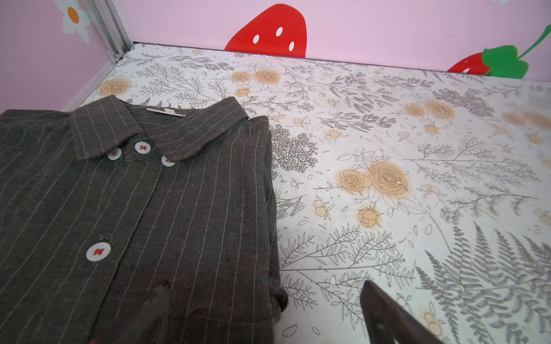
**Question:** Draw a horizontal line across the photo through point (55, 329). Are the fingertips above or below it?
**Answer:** above

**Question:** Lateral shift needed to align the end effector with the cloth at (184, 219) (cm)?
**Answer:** left: 5.8

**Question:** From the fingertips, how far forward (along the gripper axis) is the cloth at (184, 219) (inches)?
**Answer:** 2.0

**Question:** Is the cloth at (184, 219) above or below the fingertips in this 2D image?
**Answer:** above

